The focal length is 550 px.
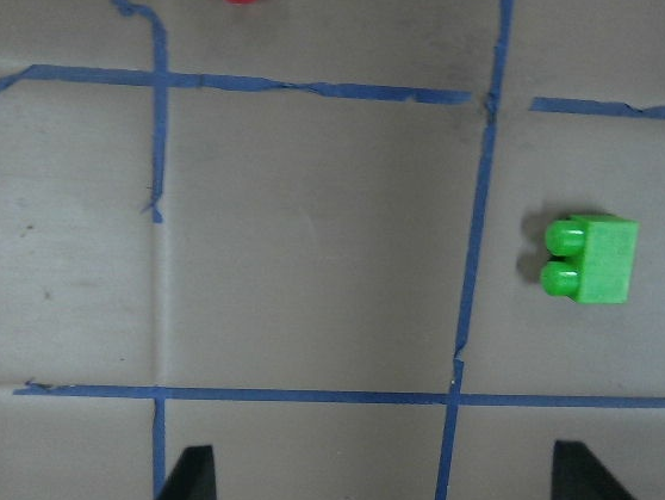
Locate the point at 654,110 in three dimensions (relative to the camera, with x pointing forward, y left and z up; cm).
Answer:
(41.5, -24.3, 10.5)

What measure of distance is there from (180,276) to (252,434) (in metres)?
0.147

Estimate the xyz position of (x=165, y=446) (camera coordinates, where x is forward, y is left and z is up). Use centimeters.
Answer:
(45.9, 13.9, -16.3)

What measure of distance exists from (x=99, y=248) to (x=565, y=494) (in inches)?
14.65

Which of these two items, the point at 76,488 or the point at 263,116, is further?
the point at 76,488

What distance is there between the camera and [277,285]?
0.433 meters

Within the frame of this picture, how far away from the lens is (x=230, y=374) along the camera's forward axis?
448mm

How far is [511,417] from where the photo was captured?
18.47 inches

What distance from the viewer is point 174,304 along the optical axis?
1.417 ft

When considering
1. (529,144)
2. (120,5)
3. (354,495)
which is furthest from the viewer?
(354,495)

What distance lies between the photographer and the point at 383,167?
0.416 m

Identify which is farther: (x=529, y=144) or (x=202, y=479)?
(x=529, y=144)

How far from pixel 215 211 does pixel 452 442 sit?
0.908 feet

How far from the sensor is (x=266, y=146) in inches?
16.06

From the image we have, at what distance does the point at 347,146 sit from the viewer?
41.1cm

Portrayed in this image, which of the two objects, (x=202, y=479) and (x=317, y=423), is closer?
(x=202, y=479)

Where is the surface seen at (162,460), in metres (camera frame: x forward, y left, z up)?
(0.462, 0.142, -0.175)

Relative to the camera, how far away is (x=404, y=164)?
41.6 cm

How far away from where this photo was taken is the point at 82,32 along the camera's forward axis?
15.12 inches

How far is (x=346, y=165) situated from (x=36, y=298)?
0.257m

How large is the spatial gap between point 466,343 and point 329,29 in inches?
10.37

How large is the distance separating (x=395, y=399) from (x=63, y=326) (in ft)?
0.885

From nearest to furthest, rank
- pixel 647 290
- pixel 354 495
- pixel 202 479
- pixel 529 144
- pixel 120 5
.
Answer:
pixel 202 479 → pixel 120 5 → pixel 529 144 → pixel 647 290 → pixel 354 495
